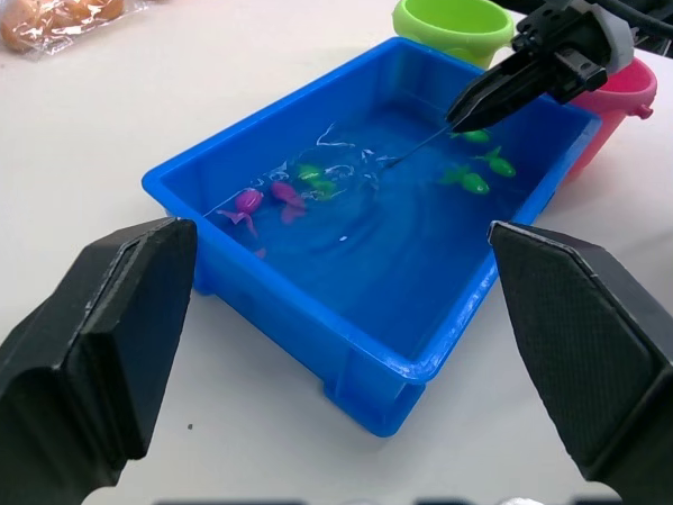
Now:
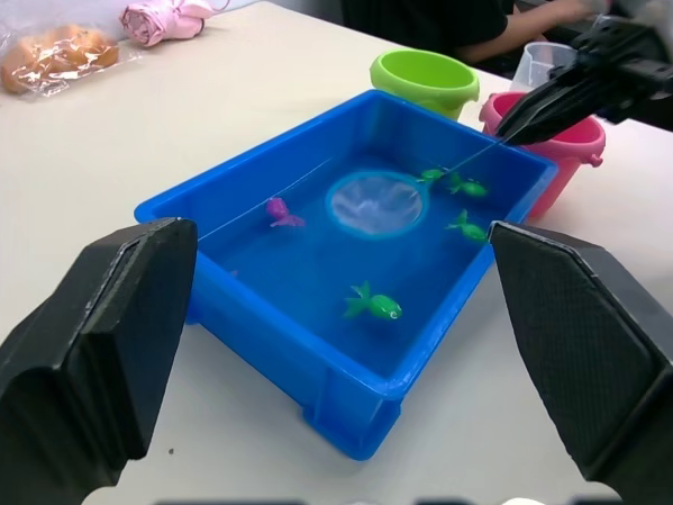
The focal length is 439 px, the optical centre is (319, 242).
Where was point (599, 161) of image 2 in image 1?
[648, 112]
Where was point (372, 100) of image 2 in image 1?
[394, 49]
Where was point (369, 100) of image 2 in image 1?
[391, 50]
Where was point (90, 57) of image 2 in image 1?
[93, 10]
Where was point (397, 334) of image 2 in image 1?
[424, 309]
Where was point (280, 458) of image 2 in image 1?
[300, 436]
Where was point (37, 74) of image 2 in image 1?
[39, 30]
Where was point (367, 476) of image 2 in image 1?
[391, 455]
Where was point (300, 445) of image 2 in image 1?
[321, 424]
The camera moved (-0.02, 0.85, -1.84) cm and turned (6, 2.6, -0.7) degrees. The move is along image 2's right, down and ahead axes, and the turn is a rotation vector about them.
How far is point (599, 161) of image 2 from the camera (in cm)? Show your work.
Match in image 1: (648, 112)
Lens distortion: too large to triangulate
Depth ~ 29.3 cm
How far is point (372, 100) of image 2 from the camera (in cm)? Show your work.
Match in image 1: (394, 49)
Lens distortion: small
Corrected for the turn = (394, 49) rotated by (-6, -2.6, 0.7) degrees = (373, 103)
Shift in y = 103 - 100 = 3 px, too small to triangulate
Depth ~ 39.5 cm
